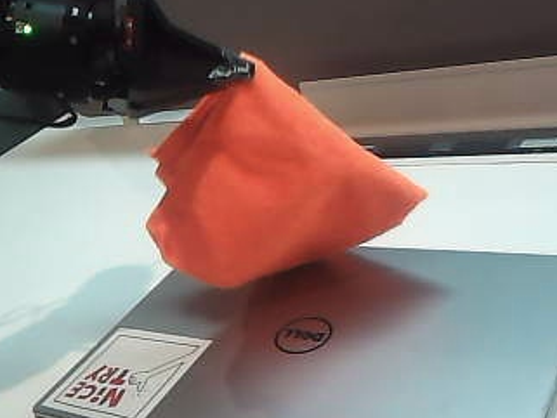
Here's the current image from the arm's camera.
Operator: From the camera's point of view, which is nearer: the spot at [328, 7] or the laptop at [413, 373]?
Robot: The laptop at [413, 373]
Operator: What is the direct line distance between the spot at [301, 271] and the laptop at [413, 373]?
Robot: About 160 millimetres
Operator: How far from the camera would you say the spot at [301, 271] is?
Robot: About 605 millimetres
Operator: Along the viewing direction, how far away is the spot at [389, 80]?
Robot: About 869 millimetres
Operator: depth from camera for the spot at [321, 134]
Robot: About 529 millimetres
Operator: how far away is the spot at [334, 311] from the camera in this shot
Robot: About 545 millimetres
